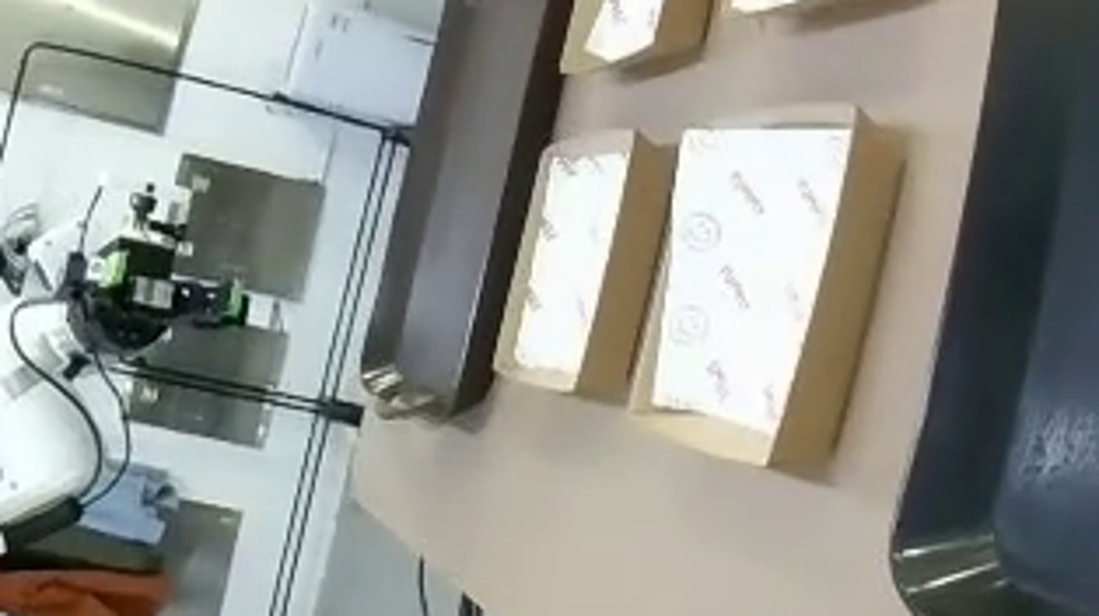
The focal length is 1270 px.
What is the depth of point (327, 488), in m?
4.330
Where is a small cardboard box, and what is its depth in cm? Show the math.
Position in the image: (582, 288)
Opposite edges: (558, 391), (616, 135)
Size in the image = √((616 − 558)² + (391 − 135)²) = 262 px
Actual size ≈ 14.6 cm
Depth = focal length × actual size / size in the image = 1270 × 14.6 / 262 = 70.8 cm
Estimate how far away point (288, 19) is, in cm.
405.2
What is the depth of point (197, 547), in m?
4.272
